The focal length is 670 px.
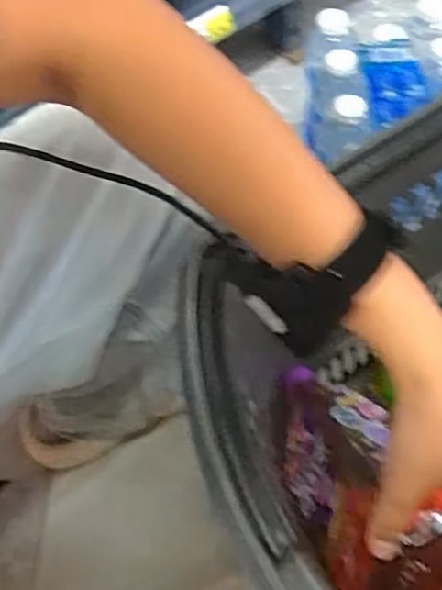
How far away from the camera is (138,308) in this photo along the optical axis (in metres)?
0.541

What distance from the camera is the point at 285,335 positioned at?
36.5cm

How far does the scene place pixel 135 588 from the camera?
73.6 cm

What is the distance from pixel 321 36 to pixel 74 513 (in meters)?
0.599

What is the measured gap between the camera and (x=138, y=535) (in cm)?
76.2

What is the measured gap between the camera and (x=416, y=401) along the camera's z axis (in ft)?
1.029

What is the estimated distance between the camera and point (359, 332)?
0.998 ft

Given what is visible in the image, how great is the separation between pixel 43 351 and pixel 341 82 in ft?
1.531

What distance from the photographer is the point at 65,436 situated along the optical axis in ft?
2.466

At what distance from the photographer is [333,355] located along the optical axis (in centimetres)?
66.9

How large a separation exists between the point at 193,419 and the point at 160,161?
16.8cm

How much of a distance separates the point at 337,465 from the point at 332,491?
0.021 meters

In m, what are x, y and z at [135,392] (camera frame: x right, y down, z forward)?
(-0.080, 0.088, 0.684)

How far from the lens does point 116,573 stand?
747mm

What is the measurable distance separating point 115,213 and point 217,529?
42.9 cm

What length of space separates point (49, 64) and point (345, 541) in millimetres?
376

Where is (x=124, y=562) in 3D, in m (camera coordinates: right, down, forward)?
(-0.095, 0.261, 0.752)

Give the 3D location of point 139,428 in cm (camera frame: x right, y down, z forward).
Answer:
(-8.4, 13.6, 76.8)
